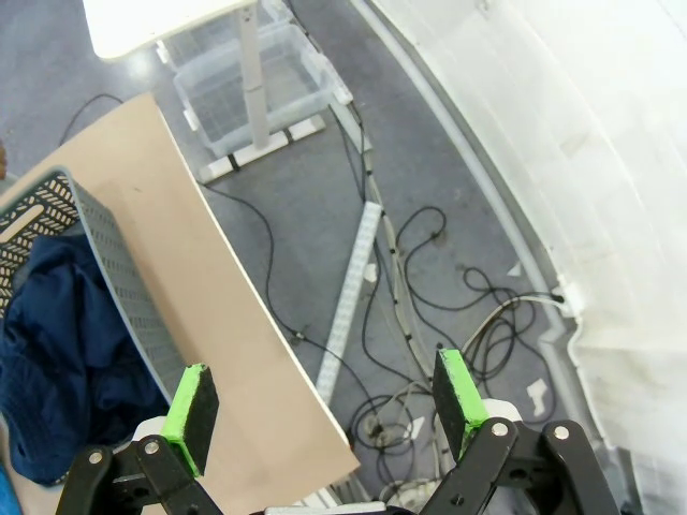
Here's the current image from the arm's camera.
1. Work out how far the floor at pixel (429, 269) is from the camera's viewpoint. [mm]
1413 millimeters
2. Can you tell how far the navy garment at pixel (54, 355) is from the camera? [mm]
304 millimeters
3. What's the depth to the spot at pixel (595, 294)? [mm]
1216 millimeters
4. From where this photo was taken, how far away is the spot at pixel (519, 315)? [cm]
142.5 centimeters
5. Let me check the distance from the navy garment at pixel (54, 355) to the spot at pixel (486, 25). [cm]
136.8 centimeters
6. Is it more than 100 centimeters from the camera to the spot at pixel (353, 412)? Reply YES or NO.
YES
